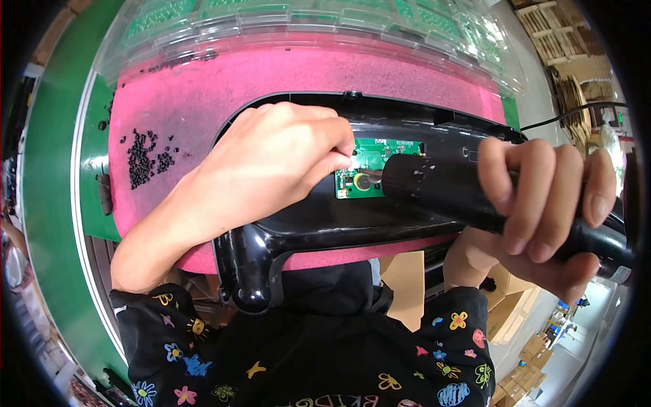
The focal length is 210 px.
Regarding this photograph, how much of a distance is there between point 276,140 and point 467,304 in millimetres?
308

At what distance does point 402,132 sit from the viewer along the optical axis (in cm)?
21.2

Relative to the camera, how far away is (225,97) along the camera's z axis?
7.42 inches

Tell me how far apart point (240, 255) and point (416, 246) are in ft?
0.670

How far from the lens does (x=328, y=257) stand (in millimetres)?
221

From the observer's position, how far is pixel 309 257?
0.719 ft

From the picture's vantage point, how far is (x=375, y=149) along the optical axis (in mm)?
207

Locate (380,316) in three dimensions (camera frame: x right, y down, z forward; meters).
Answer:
(0.110, 0.206, 0.327)

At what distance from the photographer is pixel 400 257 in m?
0.545

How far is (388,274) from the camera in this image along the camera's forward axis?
1.867 feet

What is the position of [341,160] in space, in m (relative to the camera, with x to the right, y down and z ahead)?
(0.019, -0.034, 0.174)

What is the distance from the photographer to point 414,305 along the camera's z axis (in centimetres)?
51.6

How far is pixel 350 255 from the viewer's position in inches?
8.85

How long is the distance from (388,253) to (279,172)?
0.173 metres

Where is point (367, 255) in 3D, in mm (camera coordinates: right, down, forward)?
(55, 61, 228)
